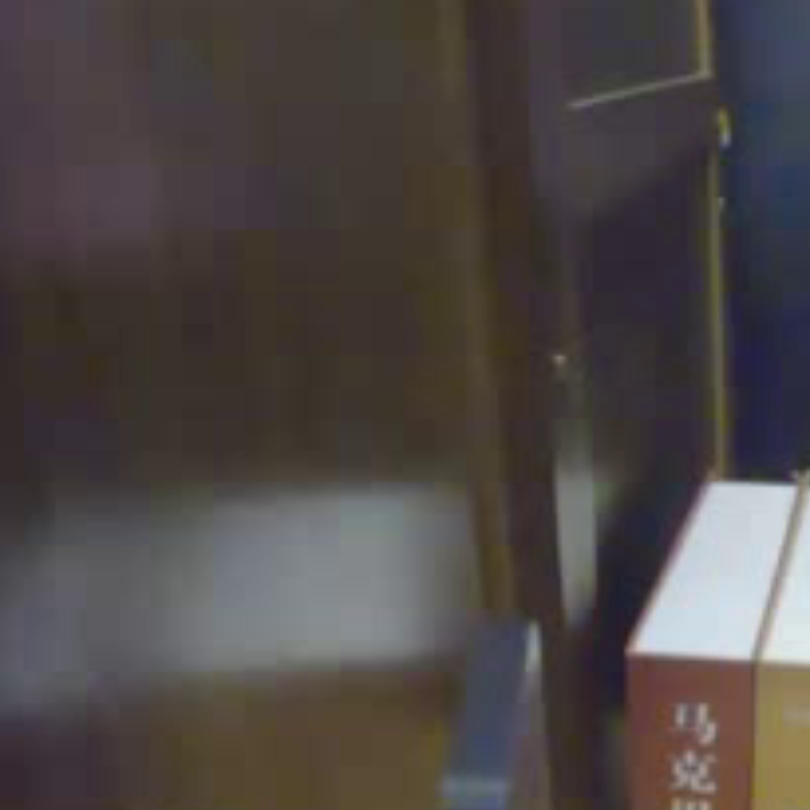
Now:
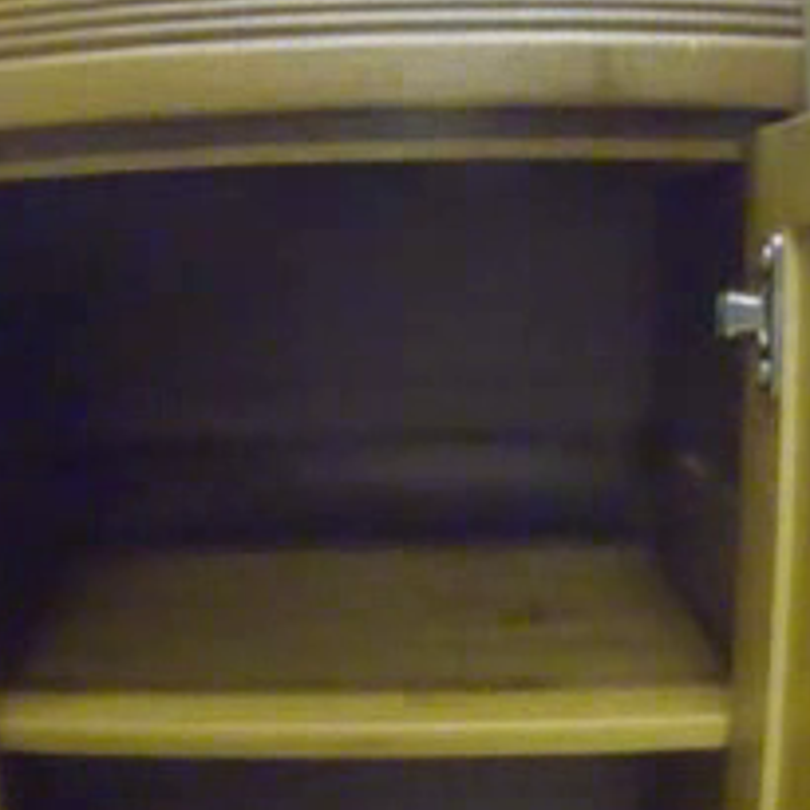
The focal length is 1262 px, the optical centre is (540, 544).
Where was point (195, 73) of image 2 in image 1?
out of view
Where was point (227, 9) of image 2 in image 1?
out of view
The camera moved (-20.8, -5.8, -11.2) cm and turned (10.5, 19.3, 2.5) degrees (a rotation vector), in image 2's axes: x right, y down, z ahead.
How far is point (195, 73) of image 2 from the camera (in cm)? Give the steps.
Same point in image 1: out of view, so can't triangulate
Depth by eye ~ 35.8 cm
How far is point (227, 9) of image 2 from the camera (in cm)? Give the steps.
Same point in image 1: out of view, so can't triangulate
Depth by eye ~ 35.6 cm
